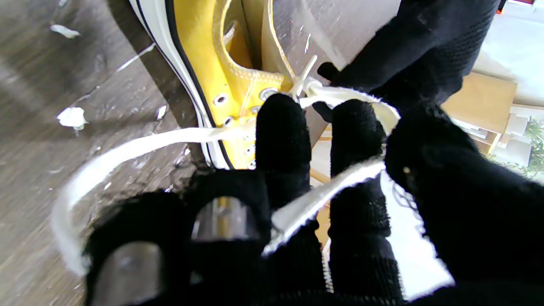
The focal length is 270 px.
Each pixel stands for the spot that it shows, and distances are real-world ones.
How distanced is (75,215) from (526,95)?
78.6cm

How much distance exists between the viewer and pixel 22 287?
0.476 ft

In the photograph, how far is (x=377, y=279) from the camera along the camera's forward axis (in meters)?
0.092

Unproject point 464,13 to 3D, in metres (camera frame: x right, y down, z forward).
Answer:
(0.097, -0.070, 0.137)

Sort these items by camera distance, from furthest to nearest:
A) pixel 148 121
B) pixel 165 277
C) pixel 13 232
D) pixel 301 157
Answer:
pixel 148 121, pixel 13 232, pixel 301 157, pixel 165 277

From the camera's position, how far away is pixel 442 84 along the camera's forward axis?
0.165m

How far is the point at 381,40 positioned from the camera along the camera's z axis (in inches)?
5.35

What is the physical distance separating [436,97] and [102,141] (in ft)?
0.656

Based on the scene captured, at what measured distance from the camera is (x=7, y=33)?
9.5 cm

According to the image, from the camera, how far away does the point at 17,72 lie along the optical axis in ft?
0.336

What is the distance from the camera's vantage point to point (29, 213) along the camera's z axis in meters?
0.132

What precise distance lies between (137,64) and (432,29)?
155 millimetres

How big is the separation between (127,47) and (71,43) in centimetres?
2.9

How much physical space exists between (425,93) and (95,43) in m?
0.183

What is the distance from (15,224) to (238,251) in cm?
13.6

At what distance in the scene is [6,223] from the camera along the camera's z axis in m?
0.123

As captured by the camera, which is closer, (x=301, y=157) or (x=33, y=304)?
(x=301, y=157)

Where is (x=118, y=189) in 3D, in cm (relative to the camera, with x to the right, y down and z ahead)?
(-9.6, 2.3, 16.8)

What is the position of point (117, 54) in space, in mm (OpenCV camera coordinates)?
(-80, -51, 138)

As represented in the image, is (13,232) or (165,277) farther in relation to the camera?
(13,232)

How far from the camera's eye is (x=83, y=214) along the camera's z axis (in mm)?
151

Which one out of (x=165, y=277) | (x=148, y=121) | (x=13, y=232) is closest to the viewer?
(x=165, y=277)

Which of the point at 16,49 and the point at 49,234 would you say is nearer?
the point at 16,49
